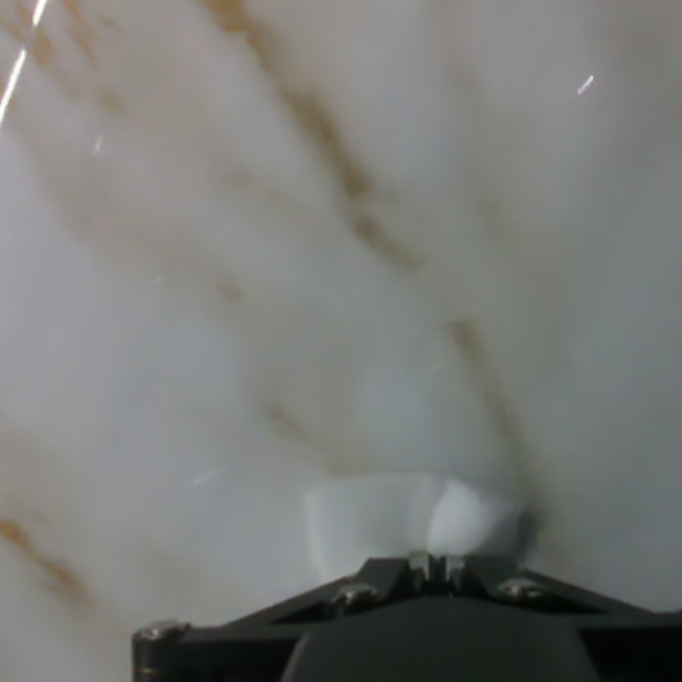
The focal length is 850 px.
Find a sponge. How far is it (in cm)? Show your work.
Pixel: (410, 520)
Endpoints: (305, 532), (521, 507)
Size in pixels = √((521 - 305)² + (532 - 507)²) = 217 px
True size ≈ 6.9 cm
Distance = focal length × true size / size in pixels = 850 × 6.9 / 217 = 27.0 cm
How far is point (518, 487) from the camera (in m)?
0.27
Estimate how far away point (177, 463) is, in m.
0.27
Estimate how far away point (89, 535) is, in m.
0.28
